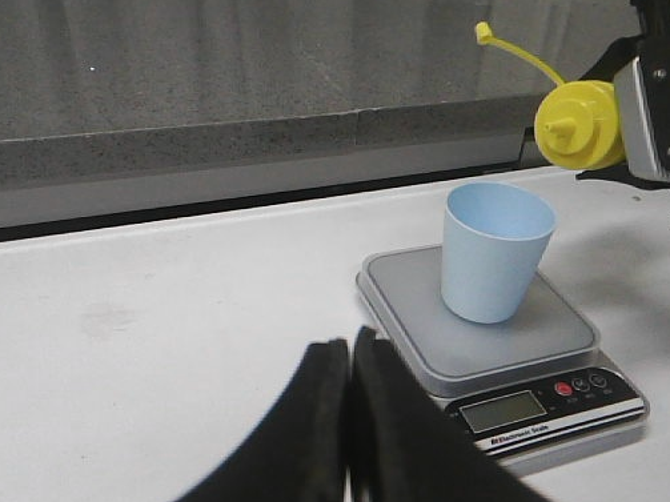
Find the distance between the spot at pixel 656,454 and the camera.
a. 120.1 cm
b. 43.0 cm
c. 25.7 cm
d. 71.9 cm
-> b
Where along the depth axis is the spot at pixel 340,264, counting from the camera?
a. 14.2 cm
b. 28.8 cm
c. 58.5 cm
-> c
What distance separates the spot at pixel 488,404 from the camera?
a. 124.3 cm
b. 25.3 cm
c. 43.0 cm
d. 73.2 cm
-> c
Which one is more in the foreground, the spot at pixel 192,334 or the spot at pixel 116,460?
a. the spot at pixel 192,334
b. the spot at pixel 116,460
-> b
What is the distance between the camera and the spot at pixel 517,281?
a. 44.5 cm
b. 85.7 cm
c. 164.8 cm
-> a
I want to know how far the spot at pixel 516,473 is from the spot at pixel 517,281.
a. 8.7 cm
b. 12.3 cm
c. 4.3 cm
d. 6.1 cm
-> b
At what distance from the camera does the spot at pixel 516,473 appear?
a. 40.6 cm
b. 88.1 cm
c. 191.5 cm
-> a
